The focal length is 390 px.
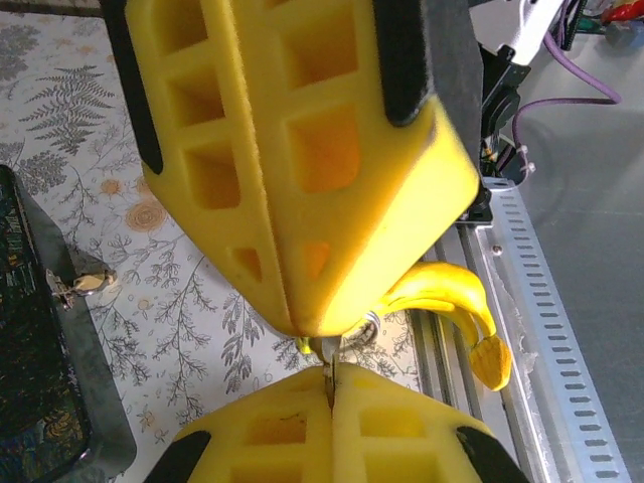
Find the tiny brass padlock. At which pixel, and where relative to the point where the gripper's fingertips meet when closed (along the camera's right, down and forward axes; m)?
[90, 283], offset (-0.198, 0.000, 0.230)

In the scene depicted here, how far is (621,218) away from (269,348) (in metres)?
0.42

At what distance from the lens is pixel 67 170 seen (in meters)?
0.41

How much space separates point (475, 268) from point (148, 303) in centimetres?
31.3

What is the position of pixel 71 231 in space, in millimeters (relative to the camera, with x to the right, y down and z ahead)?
(-245, -10, 376)

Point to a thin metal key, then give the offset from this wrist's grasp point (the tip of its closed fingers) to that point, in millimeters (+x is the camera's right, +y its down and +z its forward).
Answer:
(328, 354), offset (-1, -10, -10)

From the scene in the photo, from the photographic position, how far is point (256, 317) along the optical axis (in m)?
0.35

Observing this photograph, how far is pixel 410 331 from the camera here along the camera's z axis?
35.3 cm

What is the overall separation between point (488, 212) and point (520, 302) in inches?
4.01

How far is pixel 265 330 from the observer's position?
34.2cm

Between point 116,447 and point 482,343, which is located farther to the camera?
point 482,343

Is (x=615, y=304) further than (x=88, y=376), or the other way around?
(x=615, y=304)

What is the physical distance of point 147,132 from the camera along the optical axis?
0.07m

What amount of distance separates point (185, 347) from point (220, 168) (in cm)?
29.8

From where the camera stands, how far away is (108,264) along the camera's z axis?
363mm

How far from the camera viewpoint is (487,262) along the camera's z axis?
39.9cm

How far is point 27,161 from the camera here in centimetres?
41.6

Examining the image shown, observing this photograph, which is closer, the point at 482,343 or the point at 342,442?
the point at 342,442

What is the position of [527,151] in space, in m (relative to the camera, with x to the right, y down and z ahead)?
(0.252, -0.113, 0.484)
